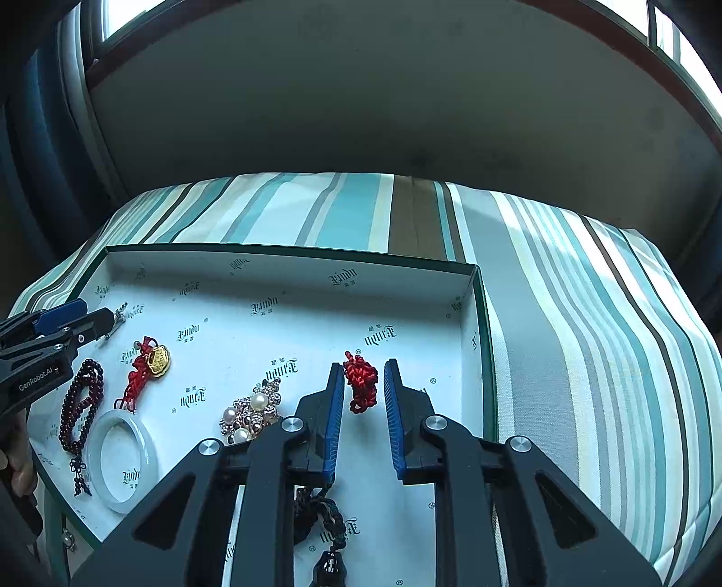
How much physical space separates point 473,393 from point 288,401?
0.096 m

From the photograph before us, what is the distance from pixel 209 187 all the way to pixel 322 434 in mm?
394

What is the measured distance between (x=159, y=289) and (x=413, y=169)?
1.743 feet

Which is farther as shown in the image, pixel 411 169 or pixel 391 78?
pixel 411 169

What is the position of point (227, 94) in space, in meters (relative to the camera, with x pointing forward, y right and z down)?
(0.410, -0.292, -0.448)

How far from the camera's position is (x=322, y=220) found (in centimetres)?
24.3

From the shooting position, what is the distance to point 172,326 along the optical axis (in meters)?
0.168

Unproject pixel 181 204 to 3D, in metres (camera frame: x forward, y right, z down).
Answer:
(0.319, -0.265, -0.143)

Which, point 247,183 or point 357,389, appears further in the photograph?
point 247,183

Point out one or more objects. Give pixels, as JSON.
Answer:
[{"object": "red knotted cord", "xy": [361, 380]}]

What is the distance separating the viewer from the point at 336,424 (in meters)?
0.083

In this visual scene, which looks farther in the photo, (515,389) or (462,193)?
(462,193)

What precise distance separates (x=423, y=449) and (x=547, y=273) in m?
0.227

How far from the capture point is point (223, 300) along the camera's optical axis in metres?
0.182

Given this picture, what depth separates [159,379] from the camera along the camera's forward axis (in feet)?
0.468

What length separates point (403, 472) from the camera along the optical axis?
0.063m

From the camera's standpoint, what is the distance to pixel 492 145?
0.463 meters

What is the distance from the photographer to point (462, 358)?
150 mm
